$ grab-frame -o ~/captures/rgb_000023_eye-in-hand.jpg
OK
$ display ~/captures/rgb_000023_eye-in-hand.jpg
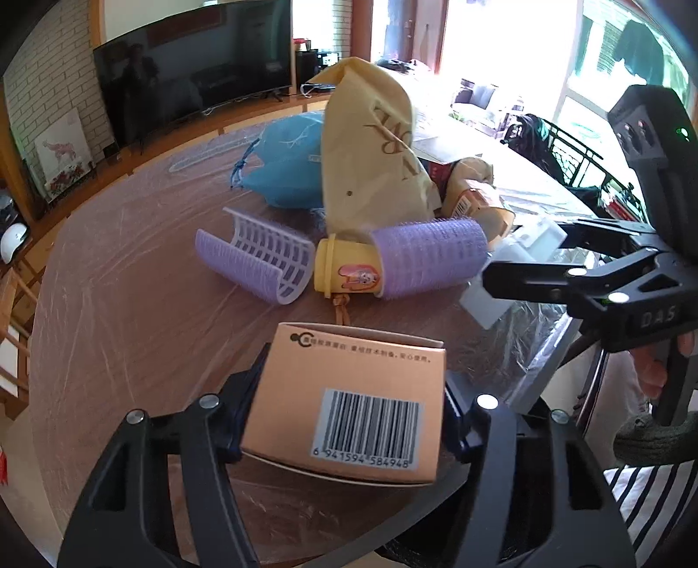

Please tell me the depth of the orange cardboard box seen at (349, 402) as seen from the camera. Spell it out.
seventy-seven millimetres

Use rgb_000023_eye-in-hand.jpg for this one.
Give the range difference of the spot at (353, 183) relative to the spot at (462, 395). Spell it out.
sixty millimetres

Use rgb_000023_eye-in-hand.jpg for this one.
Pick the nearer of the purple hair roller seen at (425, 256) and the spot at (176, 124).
the purple hair roller seen at (425, 256)

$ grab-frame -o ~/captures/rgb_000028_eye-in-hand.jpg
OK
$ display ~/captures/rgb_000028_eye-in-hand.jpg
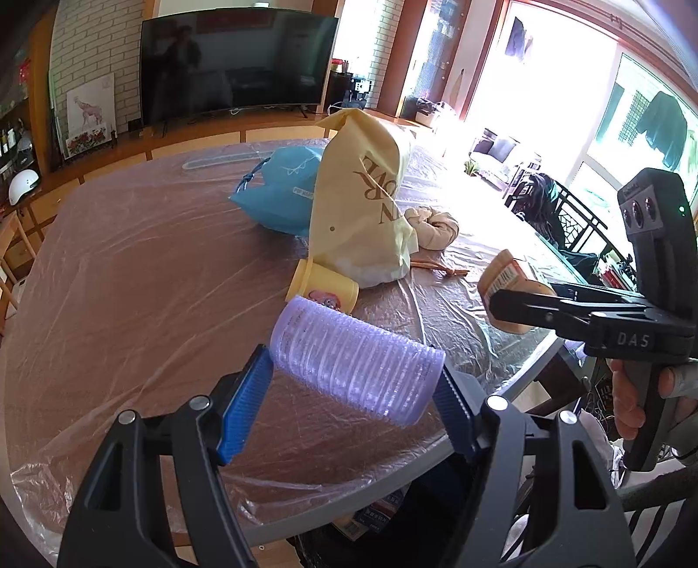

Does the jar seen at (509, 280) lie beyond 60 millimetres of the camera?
yes

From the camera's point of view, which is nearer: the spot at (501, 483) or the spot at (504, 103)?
the spot at (501, 483)

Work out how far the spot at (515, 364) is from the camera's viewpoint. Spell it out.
one hundred eighty millimetres

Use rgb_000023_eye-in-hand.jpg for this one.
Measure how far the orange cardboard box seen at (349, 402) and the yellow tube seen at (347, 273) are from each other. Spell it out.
seventy-five millimetres

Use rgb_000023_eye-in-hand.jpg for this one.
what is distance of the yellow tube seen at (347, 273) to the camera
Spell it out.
one hundred forty millimetres

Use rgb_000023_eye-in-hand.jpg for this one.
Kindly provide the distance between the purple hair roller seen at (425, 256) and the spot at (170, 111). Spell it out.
one thousand seven hundred forty-four millimetres

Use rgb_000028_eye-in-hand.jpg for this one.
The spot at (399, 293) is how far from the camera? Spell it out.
two hundred six millimetres

